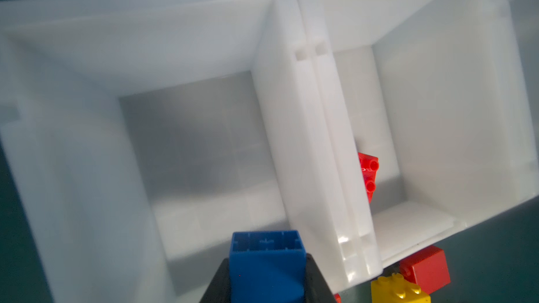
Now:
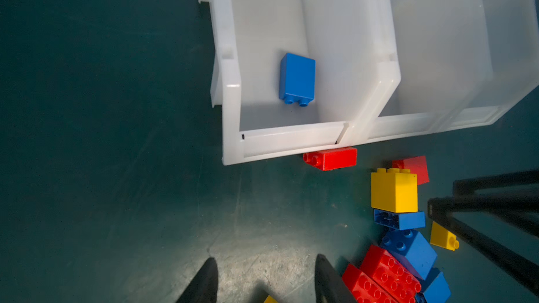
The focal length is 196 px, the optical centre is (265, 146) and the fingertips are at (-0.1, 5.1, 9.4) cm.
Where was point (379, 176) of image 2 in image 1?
[380, 294]
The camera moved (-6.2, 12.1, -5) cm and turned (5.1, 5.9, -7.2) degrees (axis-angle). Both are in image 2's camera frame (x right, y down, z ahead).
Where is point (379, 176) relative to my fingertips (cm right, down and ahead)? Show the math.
Match in image 1: (380, 294)
Lens distortion: small
Without the rotation = (380, 294) rotated by (-5.1, -5.9, 7.2) degrees = (341, 328)
Shift in y = 328 - 176 = 152 px
Pixels from centre = 328 - 146 = 182 px
Depth = (focal length × move down - pixels from centre × move ahead) / shift = (196 × 12.1 - 182 × (-5)) / 152 = (2371.6 - (-910)) / 152 = 3281.6 / 152 = 21.6 cm
Right of the camera ≈ 12.6 cm
Down from the camera ≈ 3.0 cm
Offset = (right, down, depth) - fingertips = (12.6, 3.0, 21.6) - (-0.1, 5.1, 9.4) = (12.7, -2.1, 12.2) cm
Between the fingers? no
